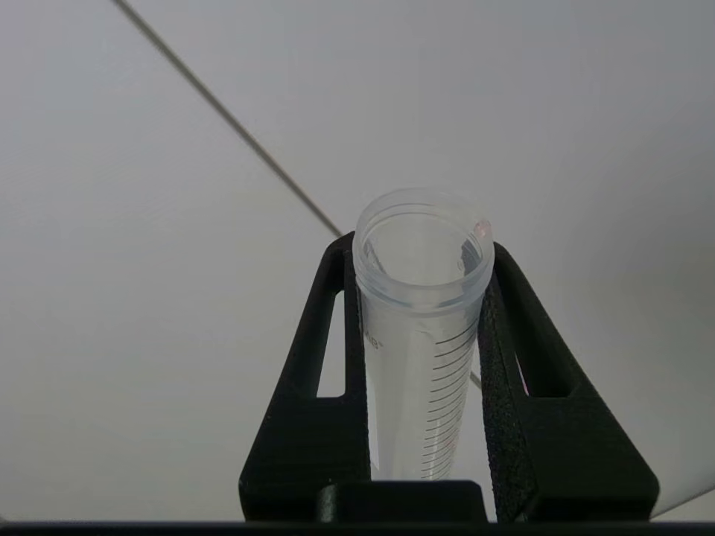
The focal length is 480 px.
Not the pixel distance, the real one: how far is the spot at pixel column 634, row 160 from the spot at pixel column 286, row 27? Give it in meters. Use a full sentence.

A string stretched from the spot at pixel column 634, row 160 to the spot at pixel column 286, row 27 would measure 0.219 m.

Which is closer to the camera if you compare the spot at pixel column 618, row 229 and the spot at pixel column 133, row 439? Use a full sentence.

The nearer to the camera, of the spot at pixel column 618, row 229 and the spot at pixel column 133, row 439, is the spot at pixel column 618, row 229.

Say the depth of the spot at pixel column 495, row 80. Give it in meters. Use a full sentence.

The range from the camera to the spot at pixel column 495, row 80 is 0.273 m.

Kindly provide the distance between the spot at pixel column 495, row 80 and the spot at pixel column 133, row 439. Give it in meters. Use a full sentence.

Measured in 3D, the distance from the spot at pixel column 495, row 80 to the spot at pixel column 133, row 439 is 0.390 m.

If you measured from the camera, would the spot at pixel column 698, row 461 or the spot at pixel column 206, row 134 be closer? Use a full sentence.

Comparing how far the spot at pixel column 698, row 461 and the spot at pixel column 206, row 134 are from the camera, the nearer is the spot at pixel column 206, row 134.

Tell me how far into the scene the spot at pixel column 286, row 27 sits, measured from the camera. Give it in meters. Use a full sentence.

Seen from the camera, the spot at pixel column 286, row 27 lies at a depth of 0.274 m.

